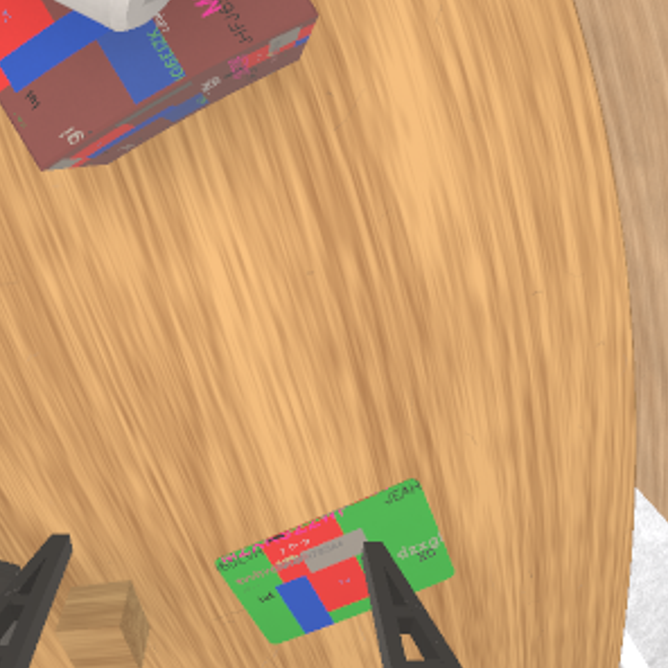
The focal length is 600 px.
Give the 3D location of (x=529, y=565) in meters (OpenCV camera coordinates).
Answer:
(0.087, 0.096, 0.238)

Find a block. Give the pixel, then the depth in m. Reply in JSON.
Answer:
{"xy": [104, 630], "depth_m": 0.191}

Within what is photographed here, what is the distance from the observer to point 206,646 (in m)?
0.232

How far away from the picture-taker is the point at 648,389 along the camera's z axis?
0.455m

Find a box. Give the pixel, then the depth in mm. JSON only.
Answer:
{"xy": [86, 62], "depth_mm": 108}

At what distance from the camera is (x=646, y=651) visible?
141.5 cm

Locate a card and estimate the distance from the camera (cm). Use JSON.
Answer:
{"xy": [326, 563], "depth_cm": 22.4}

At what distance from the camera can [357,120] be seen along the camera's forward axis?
0.179 metres

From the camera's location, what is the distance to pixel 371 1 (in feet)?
0.551

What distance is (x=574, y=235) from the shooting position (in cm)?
19.7

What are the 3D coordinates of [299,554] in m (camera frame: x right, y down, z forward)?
(-0.013, 0.084, 0.221)

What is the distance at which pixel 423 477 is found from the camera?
218mm

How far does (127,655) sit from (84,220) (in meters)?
0.160

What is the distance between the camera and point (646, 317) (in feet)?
1.424
